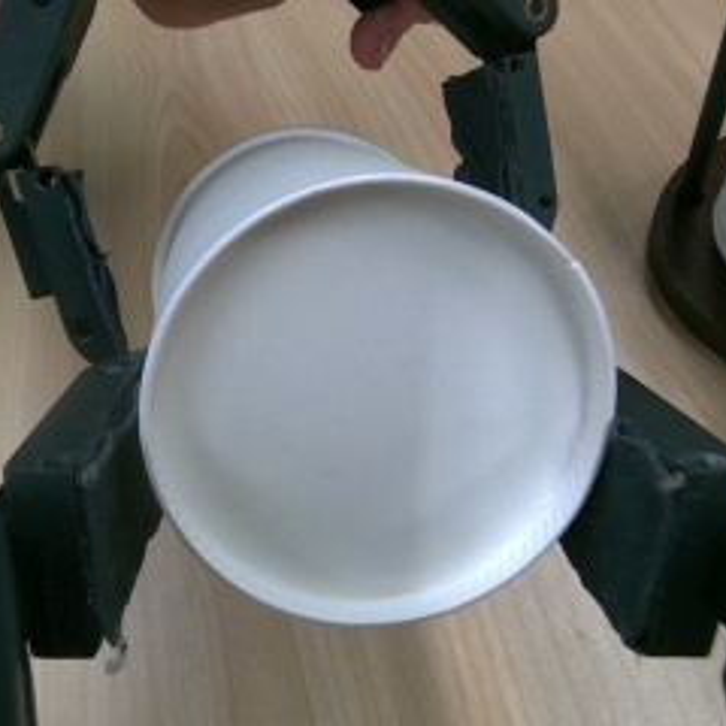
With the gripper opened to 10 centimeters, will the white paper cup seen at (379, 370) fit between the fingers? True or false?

true

